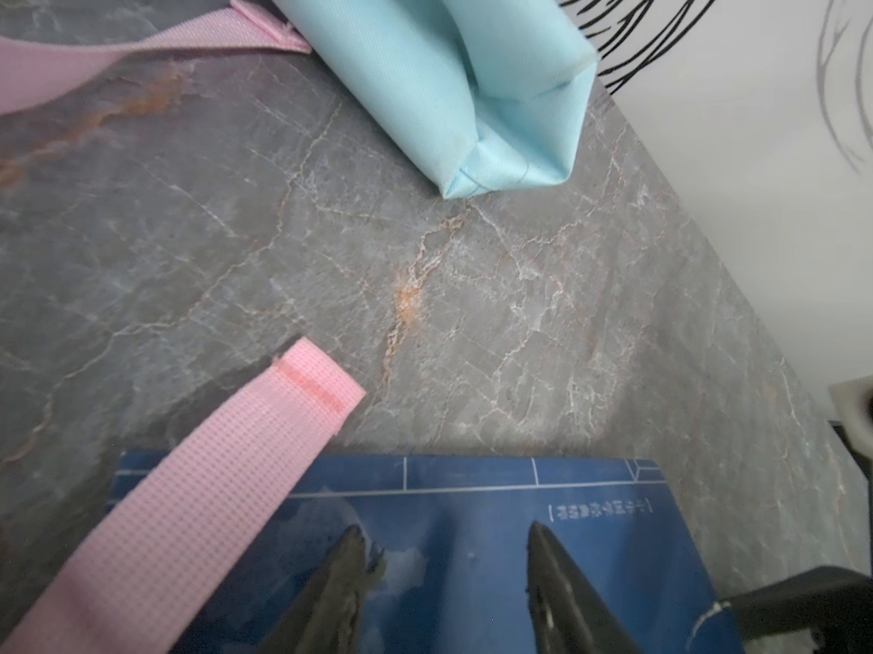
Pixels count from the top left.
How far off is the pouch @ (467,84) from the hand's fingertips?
Around 0.150 m.

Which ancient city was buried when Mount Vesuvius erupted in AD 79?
Pompeii was buried by the eruption, along with nearby towns such as Herculaneum.

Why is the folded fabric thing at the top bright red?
It isn't red; it's light blue.

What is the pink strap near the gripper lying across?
The dark blue flat item

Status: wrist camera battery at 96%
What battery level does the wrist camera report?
96%

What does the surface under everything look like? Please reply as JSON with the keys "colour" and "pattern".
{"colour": "grey", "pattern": "marble-like veins"}

